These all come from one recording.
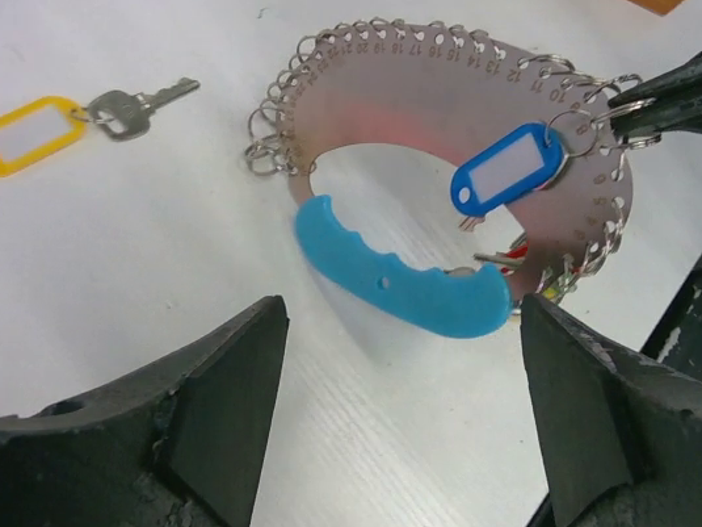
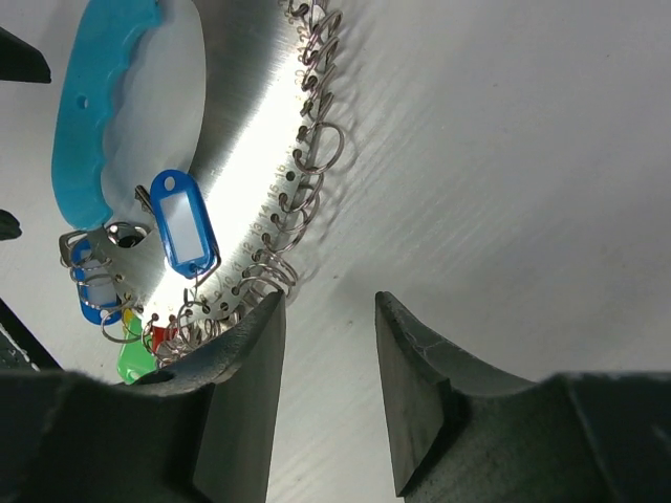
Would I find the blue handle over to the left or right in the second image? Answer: left
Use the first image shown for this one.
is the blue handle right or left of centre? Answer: right
